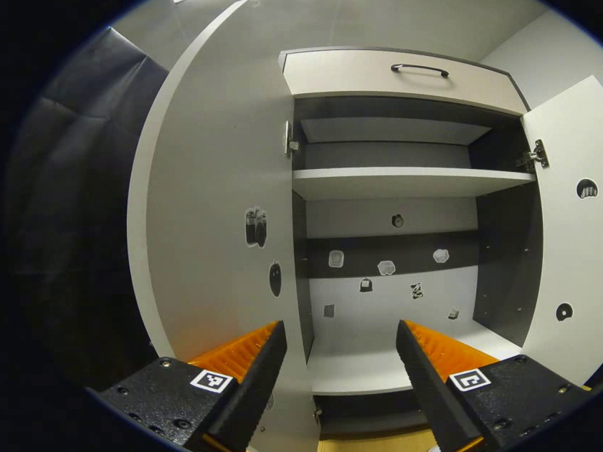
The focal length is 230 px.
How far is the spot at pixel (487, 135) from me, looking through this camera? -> around 37.8 centimetres
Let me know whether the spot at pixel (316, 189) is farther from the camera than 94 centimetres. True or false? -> false
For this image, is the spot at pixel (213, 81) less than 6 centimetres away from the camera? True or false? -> false
